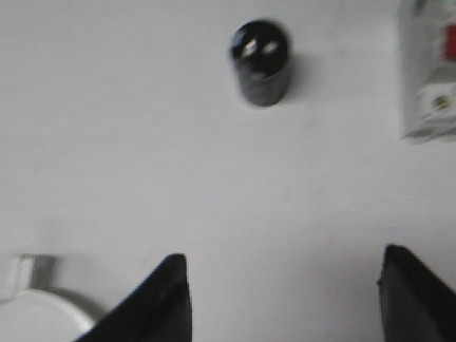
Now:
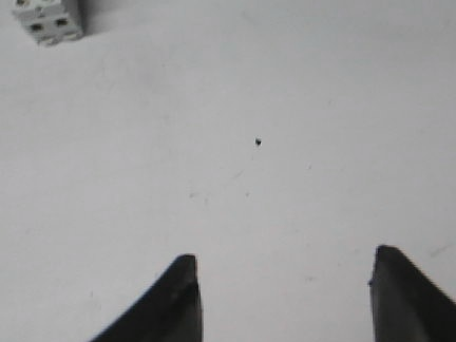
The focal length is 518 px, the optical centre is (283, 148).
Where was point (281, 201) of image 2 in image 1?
out of view
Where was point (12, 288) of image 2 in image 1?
out of view
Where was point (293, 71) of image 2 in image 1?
out of view
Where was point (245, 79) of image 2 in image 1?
out of view
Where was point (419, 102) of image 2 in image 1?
out of view
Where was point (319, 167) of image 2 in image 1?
out of view
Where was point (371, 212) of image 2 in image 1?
out of view
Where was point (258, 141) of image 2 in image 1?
out of view
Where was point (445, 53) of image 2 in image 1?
out of view
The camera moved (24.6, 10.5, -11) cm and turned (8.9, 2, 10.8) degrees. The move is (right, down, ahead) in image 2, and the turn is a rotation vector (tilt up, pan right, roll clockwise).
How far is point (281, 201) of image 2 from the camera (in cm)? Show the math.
In image 1: out of view, so can't triangulate
Estimated depth: about 34.6 cm
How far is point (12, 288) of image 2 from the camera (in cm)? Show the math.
In image 1: out of view, so can't triangulate
Estimated depth: about 32.6 cm
